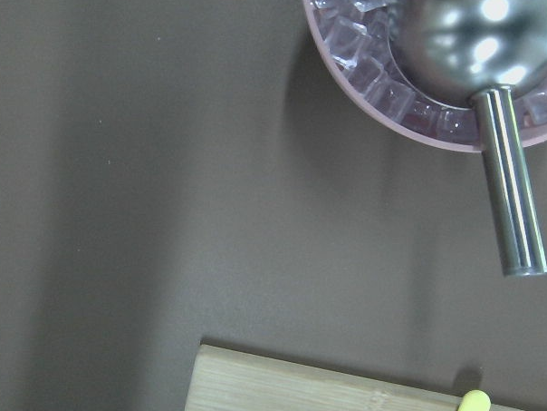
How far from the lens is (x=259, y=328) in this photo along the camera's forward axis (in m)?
0.332

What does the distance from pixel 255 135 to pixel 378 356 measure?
200 mm

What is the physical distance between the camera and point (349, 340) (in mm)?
334

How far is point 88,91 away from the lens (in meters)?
0.312

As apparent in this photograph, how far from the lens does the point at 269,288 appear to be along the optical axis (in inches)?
12.97

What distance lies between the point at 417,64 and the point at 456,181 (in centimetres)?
12.4

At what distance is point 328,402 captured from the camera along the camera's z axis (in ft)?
1.070

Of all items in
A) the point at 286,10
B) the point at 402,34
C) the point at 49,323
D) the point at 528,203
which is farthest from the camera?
the point at 49,323

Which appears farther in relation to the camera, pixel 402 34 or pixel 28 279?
pixel 28 279

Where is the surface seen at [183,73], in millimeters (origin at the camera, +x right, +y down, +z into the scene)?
(-67, -98, 312)

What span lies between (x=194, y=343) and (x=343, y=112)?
8.43 inches

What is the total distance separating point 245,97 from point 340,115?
0.073 metres

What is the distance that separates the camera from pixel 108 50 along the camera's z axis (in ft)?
1.016

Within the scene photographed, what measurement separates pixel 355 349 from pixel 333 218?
0.108m

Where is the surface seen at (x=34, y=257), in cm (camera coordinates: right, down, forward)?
(-18.4, 4.0, 32.4)

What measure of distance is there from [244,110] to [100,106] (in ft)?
0.352

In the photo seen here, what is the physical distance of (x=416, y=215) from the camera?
326mm

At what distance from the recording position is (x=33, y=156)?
31.6cm

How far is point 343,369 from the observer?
1.103 feet

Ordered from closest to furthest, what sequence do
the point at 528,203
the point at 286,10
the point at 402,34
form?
the point at 528,203 < the point at 402,34 < the point at 286,10

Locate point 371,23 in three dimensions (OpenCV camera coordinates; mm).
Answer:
(60, -111, 255)

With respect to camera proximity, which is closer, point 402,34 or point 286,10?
point 402,34

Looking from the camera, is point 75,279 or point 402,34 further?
point 75,279
